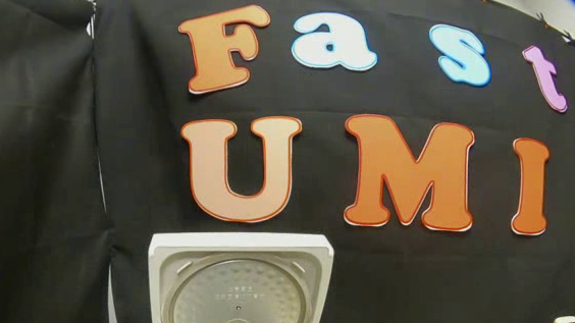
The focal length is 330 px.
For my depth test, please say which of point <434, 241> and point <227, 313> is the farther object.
point <434, 241>
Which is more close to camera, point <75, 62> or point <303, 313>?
point <303, 313>
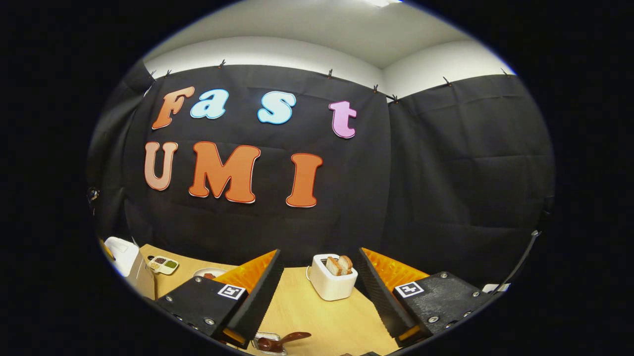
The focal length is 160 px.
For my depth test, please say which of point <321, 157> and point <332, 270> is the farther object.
point <321, 157>
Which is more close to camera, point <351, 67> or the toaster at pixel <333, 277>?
the toaster at pixel <333, 277>
